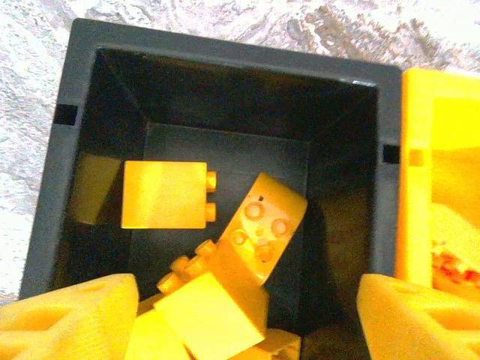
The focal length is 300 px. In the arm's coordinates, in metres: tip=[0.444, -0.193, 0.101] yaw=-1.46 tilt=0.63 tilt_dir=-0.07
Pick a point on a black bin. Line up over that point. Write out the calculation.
Black bin: pixel (310, 120)
Where the gripper would land: (235, 271)
Error right in the image ≈ 0.036 m
Error up in the image ≈ 0.071 m
Image right, in the arm's axes = (cos(yaw), sin(yaw)) = (cos(-1.46), sin(-1.46)) = (0.111, -0.994)
Image up, in the arm's axes = (-sin(yaw), cos(yaw)) = (0.994, 0.111)
Move = error right × image right + error up × image up = 0.036 × (0.111, -0.994) + 0.071 × (0.994, 0.111) = (0.075, -0.028) m
New position = tip + move = (0.444, -0.193) + (0.075, -0.028) = (0.519, -0.221) m
Distance to move = √(0.075² + (-0.028)²) = 0.080 m
Lined up before moving (within 0.02 m)? 0.080 ≥ 0.02, so no
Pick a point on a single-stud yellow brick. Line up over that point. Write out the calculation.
Single-stud yellow brick: pixel (163, 191)
Where the gripper would land: (235, 271)
Error right in the image ≈ -0.034 m
Error up in the image ≈ 0.037 m
Image right, in the arm's axes = (cos(yaw), sin(yaw)) = (cos(-1.46), sin(-1.46)) = (0.111, -0.994)
Image up, in the arm's axes = (-sin(yaw), cos(yaw)) = (0.994, 0.111)
Move = error right × image right + error up × image up = -0.034 × (0.111, -0.994) + 0.037 × (0.994, 0.111) = (0.033, 0.038) m
New position = tip + move = (0.444, -0.193) + (0.033, 0.038) = (0.477, -0.155) m
Distance to move = √(0.033² + 0.038²) = 0.050 m
Lined up before moving (within 0.02 m)? 0.050 ≥ 0.02, so no
